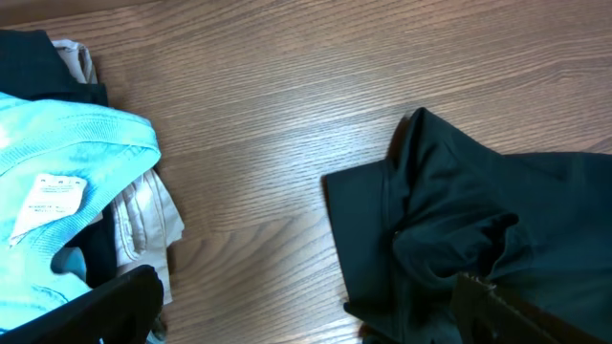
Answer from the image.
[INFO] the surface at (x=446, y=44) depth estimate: 14.0 in
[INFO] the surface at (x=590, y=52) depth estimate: 14.7 in
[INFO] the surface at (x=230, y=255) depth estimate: 12.6 in
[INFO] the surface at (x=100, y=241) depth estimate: 9.5 in
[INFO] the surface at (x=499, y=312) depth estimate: 2.9 in
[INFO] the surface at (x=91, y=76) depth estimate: 11.5 in
